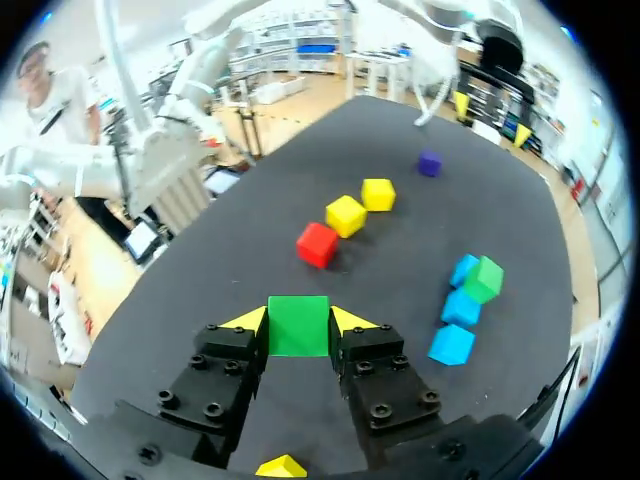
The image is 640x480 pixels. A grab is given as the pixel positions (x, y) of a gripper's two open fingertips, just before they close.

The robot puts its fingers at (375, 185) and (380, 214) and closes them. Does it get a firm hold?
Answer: Yes

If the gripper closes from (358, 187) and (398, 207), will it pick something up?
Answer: Yes

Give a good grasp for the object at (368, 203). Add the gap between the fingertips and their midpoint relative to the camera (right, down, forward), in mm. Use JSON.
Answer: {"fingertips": [[354, 199], [396, 199]], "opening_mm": 58, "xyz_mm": [90, -43, 262]}

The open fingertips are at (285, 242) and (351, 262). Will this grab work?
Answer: Yes

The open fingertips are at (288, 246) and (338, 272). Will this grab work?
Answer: Yes

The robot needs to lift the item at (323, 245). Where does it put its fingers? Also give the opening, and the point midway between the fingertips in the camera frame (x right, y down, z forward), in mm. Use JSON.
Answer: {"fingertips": [[296, 237], [343, 262]], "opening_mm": 60, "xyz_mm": [13, 18, 225]}

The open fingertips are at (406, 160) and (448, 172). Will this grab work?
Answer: Yes

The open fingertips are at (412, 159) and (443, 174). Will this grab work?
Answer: Yes

